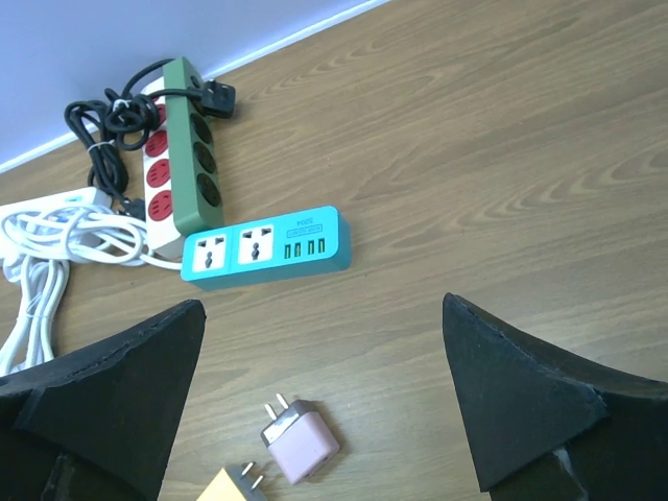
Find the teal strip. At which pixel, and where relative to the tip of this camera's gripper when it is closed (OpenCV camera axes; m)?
[266,246], offset (-0.055, -0.025, 0.214)

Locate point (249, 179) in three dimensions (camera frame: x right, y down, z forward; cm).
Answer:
(-9.2, -8.0, 44.3)

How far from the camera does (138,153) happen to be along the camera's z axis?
0.53 m

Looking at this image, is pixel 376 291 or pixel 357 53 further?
pixel 357 53

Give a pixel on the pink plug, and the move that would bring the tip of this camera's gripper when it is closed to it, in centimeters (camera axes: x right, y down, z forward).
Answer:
(300, 439), offset (-2.0, 11.4, 14.4)

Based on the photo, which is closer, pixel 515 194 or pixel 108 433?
pixel 108 433

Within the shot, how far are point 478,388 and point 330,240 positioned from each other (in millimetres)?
240

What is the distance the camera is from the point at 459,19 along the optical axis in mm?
425

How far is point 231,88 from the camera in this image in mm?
462

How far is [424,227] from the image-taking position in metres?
0.35

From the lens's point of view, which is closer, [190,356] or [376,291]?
[190,356]

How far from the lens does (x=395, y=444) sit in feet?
0.97

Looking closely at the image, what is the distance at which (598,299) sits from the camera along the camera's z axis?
28.4 cm

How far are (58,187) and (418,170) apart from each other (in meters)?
0.50

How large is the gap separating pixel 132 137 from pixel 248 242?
0.25 m

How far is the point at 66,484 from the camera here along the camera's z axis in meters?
0.07

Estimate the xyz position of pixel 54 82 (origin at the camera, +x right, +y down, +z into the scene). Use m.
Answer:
(-0.370, -0.224, 0.536)

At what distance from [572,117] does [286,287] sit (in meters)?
0.28

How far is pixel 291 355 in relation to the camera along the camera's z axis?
0.35m
